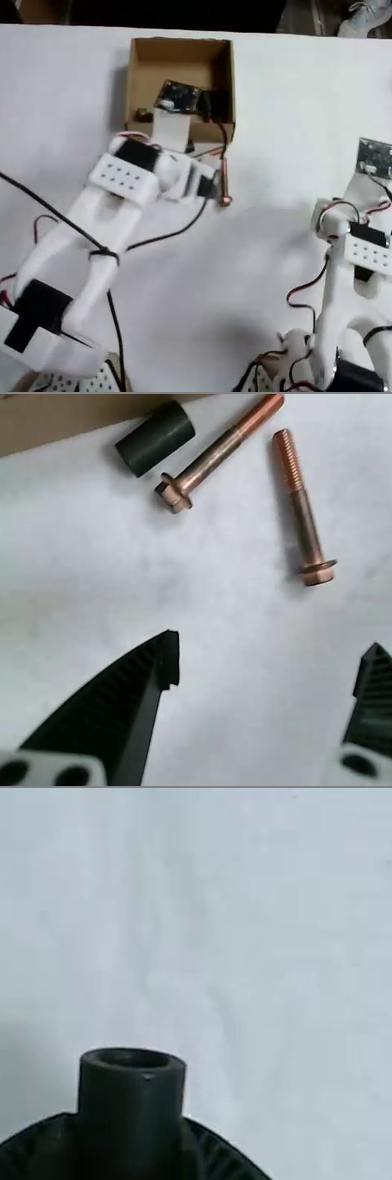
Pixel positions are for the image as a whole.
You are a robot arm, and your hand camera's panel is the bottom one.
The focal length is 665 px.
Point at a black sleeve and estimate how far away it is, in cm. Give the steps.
Pixel: (129, 1151)
Edge pixels: (77, 1156), (181, 1162)
Apparent size = √((181 − 77)² + (1162 − 1156)²) = 104 px
True size ≈ 2.0 cm
Distance = focal length × true size / apparent size = 665 × 2.0 / 104 = 12.8 cm
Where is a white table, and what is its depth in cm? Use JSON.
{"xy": [326, 908], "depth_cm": 18.2}
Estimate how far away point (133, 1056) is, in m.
0.14
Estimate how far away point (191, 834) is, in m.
0.18
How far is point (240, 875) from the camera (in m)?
0.18
